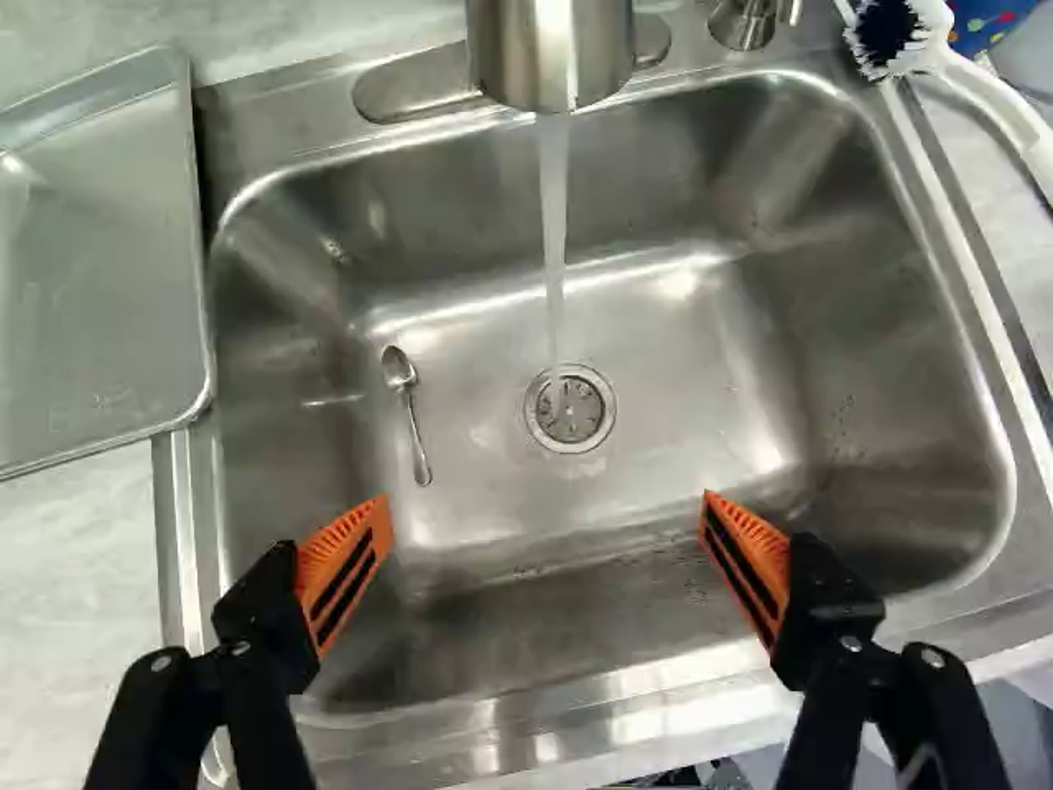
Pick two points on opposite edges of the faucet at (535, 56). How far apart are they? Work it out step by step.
Real size ~ 4.9 cm
Edge pixels: (469, 56), (635, 56)
Apparent size = 635 - 469 = 166 px
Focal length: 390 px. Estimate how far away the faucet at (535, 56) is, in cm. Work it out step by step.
Depth = focal length * real size / apparent size = 390 * 4.9 / 166 = 11.5 cm
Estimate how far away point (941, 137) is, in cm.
29.6
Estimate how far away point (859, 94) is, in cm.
30.7
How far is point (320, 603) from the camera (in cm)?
12.6
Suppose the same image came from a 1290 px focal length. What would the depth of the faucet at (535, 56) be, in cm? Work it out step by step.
Depth = focal length * real size / apparent size = 1290 * 4.9 / 166 = 38.1 cm
